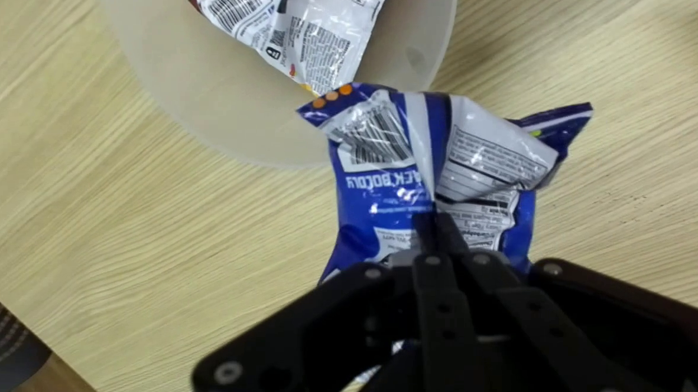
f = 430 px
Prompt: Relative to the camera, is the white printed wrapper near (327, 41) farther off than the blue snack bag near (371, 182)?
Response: yes

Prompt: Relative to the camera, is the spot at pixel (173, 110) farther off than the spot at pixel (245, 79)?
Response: no

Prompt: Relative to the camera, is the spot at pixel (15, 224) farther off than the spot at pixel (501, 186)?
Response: yes

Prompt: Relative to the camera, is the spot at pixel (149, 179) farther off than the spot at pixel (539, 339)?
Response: yes

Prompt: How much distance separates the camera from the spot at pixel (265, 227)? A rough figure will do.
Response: 0.41 m

